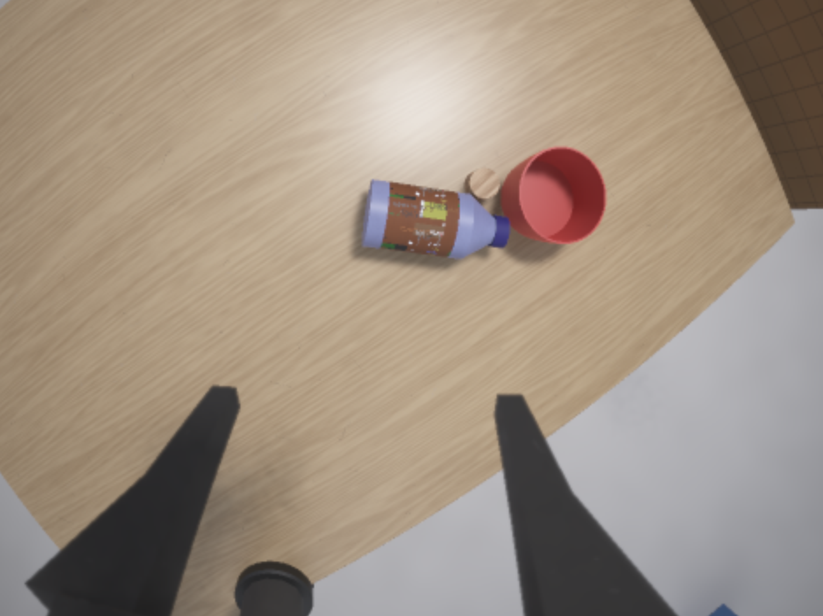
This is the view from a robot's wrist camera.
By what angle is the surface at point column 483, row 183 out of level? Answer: Around 1 deg.
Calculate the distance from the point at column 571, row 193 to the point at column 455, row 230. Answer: Around 157 mm.
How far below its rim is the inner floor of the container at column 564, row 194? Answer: Around 60 mm.
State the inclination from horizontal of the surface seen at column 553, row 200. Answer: Around 0 deg.
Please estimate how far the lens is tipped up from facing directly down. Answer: Around 12 deg.
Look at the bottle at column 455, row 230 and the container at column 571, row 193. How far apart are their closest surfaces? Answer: Around 6 mm.
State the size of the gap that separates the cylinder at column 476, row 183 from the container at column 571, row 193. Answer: Around 7 mm.
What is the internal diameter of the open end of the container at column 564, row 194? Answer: Around 86 mm.
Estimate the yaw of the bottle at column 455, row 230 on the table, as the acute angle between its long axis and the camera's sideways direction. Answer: Around 8 deg.
